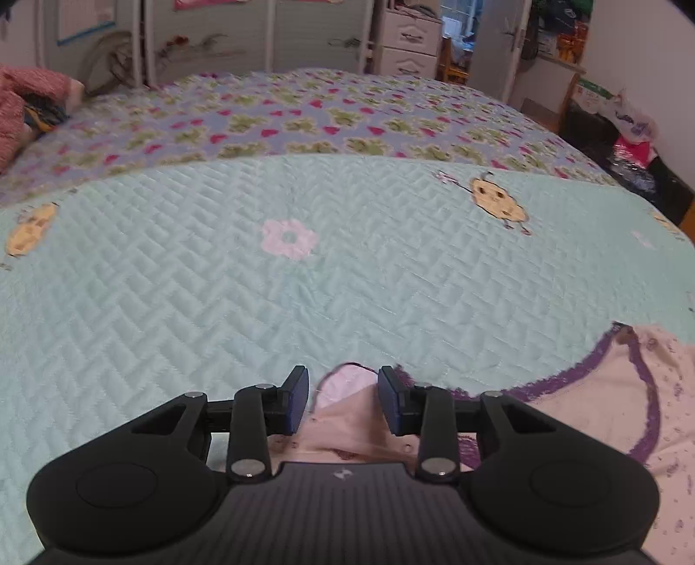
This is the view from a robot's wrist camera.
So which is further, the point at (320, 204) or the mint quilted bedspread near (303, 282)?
the point at (320, 204)
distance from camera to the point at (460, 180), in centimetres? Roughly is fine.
37 cm
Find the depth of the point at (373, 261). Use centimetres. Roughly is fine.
25 cm
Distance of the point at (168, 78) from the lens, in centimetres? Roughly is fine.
128 cm
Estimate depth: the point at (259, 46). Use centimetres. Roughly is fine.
131 cm
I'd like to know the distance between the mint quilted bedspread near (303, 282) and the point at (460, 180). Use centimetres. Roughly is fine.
27 cm
